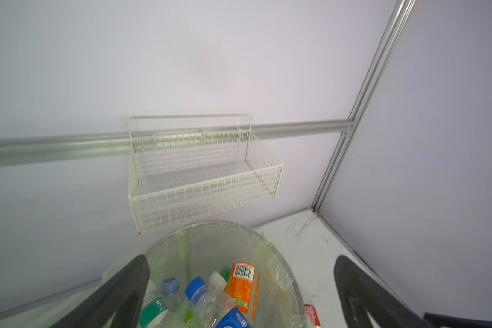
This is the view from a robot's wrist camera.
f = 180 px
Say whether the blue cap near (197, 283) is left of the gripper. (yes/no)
Yes.
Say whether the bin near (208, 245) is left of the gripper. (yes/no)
Yes.
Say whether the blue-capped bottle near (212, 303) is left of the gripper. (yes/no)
Yes.
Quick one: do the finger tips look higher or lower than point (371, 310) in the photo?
Higher.
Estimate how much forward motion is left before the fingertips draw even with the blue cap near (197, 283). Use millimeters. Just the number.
114
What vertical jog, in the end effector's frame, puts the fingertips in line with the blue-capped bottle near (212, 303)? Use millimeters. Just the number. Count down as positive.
196
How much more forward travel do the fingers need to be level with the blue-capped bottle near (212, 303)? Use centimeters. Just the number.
8
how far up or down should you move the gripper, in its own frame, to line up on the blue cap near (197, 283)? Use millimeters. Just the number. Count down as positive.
200
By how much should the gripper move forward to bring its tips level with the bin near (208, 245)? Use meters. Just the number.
0.21
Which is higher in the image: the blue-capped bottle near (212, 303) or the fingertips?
The fingertips.
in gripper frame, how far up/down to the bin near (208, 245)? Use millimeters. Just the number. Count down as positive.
230
